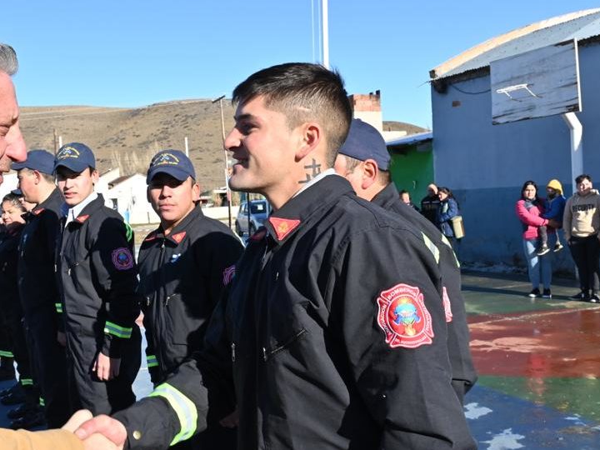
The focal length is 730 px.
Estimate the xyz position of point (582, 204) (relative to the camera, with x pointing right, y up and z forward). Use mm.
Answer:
(4086, 296, 10781)

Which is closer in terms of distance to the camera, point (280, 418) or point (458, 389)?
point (280, 418)

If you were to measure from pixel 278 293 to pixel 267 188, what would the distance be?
0.48 m

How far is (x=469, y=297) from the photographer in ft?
39.4

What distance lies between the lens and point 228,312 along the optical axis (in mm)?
2321

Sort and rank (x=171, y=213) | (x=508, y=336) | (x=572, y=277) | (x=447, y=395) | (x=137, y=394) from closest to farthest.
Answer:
(x=447, y=395) → (x=171, y=213) → (x=137, y=394) → (x=508, y=336) → (x=572, y=277)

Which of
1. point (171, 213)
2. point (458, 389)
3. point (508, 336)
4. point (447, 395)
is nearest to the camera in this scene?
point (447, 395)

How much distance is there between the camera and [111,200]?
179 feet

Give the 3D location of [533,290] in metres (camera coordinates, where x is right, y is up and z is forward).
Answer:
(3.72, -1.04, 11.82)

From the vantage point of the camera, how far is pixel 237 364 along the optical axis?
211 cm

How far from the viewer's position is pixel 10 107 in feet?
5.86

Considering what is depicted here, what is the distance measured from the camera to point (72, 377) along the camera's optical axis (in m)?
4.70

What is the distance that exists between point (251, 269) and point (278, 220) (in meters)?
0.21

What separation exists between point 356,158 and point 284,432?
1956 millimetres

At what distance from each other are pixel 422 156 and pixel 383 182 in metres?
15.2

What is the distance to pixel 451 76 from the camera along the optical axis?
16.5 meters

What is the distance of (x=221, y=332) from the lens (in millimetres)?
2438

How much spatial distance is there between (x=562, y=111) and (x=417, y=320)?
1255 cm

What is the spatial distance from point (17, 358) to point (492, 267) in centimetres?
1136

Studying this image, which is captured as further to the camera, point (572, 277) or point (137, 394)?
point (572, 277)

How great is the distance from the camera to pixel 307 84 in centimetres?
226

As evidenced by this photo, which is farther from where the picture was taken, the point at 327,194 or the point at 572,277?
the point at 572,277

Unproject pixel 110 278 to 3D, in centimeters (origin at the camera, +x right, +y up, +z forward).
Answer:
(-119, -34, 452)
